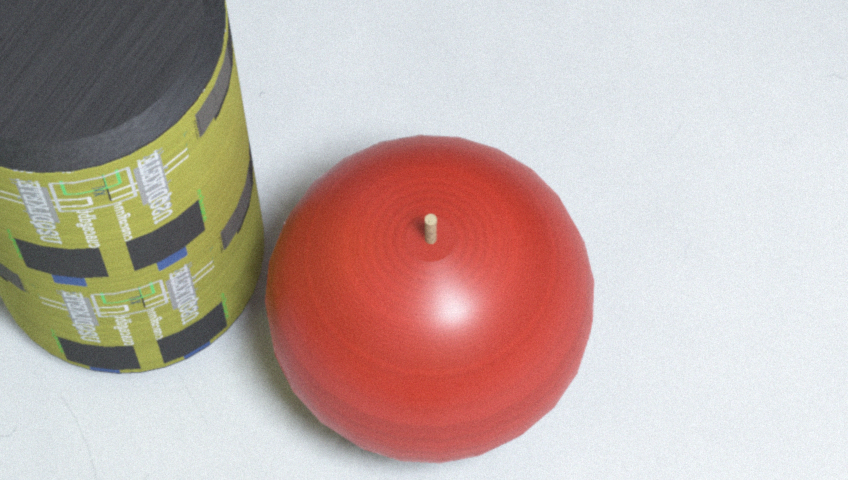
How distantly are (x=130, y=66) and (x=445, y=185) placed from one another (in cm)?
8.2

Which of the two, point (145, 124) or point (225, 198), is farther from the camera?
point (225, 198)

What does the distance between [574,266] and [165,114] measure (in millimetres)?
106

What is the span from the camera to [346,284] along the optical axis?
461 millimetres

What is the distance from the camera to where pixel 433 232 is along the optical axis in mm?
454

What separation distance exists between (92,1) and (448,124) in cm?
14.5

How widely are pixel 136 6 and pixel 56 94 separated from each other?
24 millimetres

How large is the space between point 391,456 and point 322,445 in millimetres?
36

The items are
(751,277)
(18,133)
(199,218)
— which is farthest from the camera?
(751,277)

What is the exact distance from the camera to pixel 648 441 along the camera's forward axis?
1.687 feet

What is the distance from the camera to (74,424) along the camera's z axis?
0.516m

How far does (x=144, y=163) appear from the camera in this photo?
420 mm

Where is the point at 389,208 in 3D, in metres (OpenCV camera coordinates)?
(-0.007, -0.007, 0.464)

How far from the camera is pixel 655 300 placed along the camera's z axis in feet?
1.733

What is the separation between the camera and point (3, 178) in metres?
0.418

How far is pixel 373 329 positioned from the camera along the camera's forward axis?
458 mm

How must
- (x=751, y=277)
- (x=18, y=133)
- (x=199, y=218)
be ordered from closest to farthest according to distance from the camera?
(x=18, y=133) → (x=199, y=218) → (x=751, y=277)

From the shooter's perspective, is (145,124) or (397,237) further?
(397,237)

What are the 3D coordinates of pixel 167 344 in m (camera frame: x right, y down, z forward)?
(-0.060, 0.024, 0.505)

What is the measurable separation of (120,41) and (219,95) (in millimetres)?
24

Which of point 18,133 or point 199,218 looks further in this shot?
point 199,218

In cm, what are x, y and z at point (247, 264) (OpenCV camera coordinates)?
(-4.1, 0.6, 50.7)

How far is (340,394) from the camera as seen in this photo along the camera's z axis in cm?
46.7
